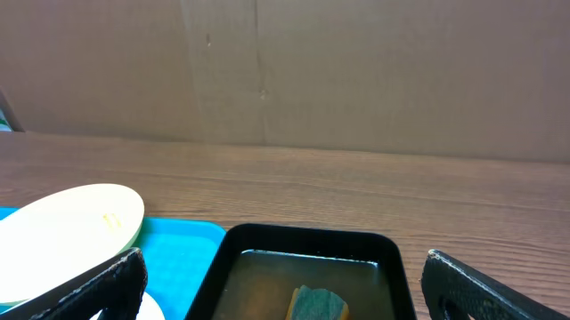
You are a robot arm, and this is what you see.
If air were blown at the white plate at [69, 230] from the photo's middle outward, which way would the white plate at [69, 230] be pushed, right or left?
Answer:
Left.
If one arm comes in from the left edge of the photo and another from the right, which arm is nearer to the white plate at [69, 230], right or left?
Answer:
Left.
